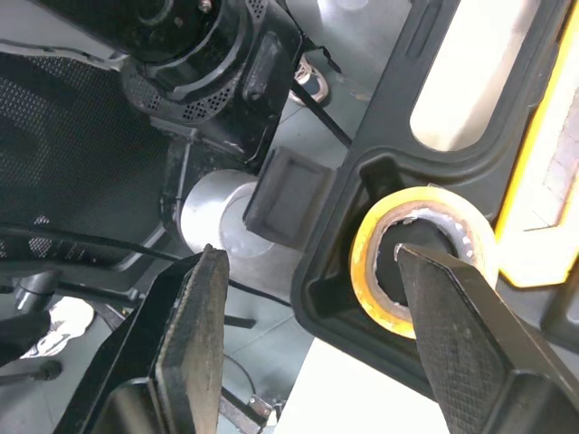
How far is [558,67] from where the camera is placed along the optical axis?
119 millimetres

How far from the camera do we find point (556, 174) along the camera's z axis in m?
0.115

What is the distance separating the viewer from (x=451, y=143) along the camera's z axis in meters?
0.141

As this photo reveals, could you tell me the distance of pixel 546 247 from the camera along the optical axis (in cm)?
11.2

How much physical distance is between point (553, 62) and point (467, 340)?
0.369 feet

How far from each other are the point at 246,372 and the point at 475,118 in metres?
0.900

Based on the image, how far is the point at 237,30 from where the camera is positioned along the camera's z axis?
0.261 metres

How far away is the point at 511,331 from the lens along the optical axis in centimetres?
6.2

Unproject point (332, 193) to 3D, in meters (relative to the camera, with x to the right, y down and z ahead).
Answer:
(0.017, -0.010, 0.133)

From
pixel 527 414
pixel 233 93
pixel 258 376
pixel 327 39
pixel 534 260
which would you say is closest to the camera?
pixel 527 414

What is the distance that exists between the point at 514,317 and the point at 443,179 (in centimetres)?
7.0

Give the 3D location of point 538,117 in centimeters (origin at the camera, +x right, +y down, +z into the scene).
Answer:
(8.5, -3.5, 11.9)

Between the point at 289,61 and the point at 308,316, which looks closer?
the point at 308,316

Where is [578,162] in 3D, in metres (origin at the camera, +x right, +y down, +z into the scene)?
(0.095, -0.019, 0.114)

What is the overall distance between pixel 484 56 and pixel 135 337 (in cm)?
16.0

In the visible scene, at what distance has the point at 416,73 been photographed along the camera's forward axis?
0.133m

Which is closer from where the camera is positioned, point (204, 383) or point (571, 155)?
point (204, 383)

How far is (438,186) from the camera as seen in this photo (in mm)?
127

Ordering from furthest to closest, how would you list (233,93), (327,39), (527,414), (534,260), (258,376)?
(258,376) → (327,39) → (233,93) → (534,260) → (527,414)

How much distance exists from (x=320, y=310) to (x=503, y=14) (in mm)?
140

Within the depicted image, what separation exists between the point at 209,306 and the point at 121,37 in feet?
0.612

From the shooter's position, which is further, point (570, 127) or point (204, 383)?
point (570, 127)

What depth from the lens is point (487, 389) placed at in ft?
0.200
